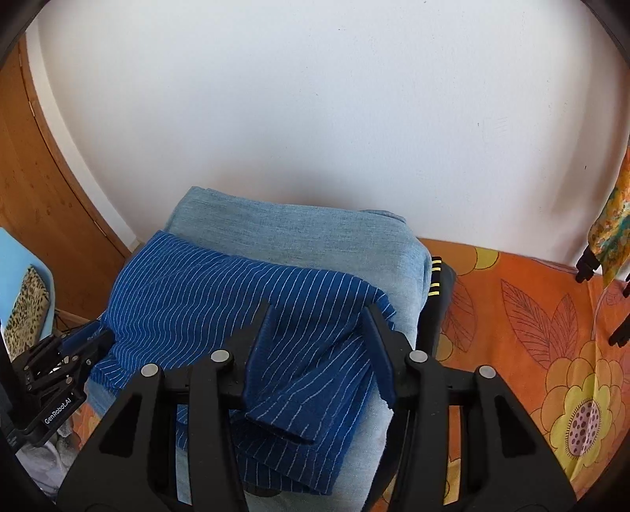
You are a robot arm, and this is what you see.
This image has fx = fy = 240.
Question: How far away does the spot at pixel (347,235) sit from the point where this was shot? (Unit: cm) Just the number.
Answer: 16.1

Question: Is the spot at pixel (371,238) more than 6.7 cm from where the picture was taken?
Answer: yes

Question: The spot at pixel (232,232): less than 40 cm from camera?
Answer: yes

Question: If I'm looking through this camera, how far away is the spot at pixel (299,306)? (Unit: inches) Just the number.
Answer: 4.8

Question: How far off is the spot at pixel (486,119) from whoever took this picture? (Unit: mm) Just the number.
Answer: 134

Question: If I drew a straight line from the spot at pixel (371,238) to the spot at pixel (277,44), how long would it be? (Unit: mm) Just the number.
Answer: 190

